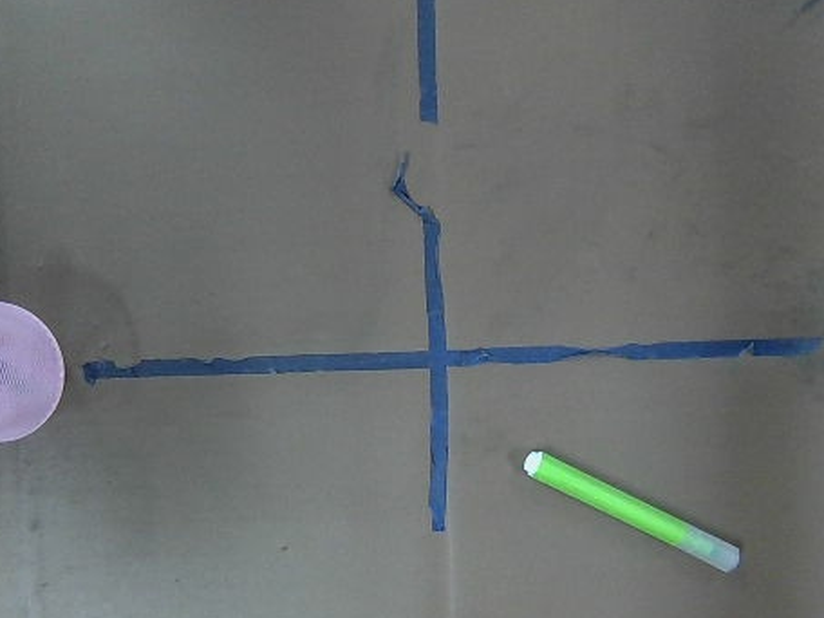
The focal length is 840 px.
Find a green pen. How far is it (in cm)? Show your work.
Location: (546, 468)
Edges: (526, 459), (738, 563)
Size in the image = sqrt((738 - 526)**2 + (563 - 459)**2) = 236 px
Physical size ~ 13.6 cm
Distance = focal length * physical size / size in the image = 840 * 13.6 / 236 = 48.4 cm
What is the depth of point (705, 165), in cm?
47.6
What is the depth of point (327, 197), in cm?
48.4
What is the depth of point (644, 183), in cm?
47.8
